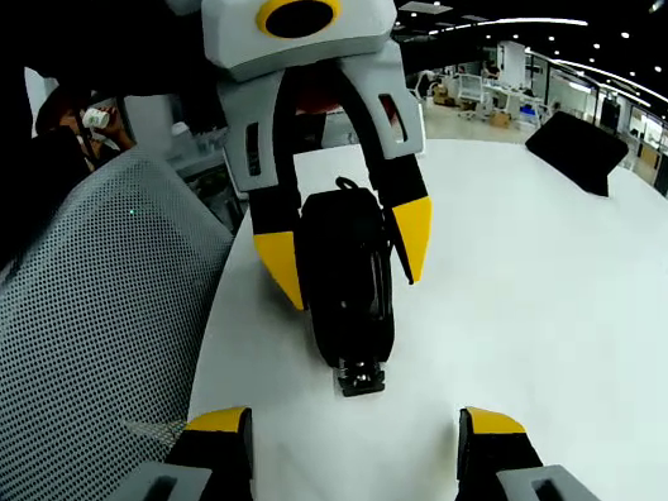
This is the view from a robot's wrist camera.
Determine whether pixel (143,401) is positioned farther from the camera than pixel (491,89). Yes or no?
No.
Between pixel (314,423) and pixel (443,114), what's closest to the camera?
Pixel (314,423).
Taking depth into account, what's the distance between pixel (143,401) and pixel (477,210)? Roughly is fine.
36 cm.
Under 49 cm from the camera, pixel (477,210)? Yes or no?
Yes.
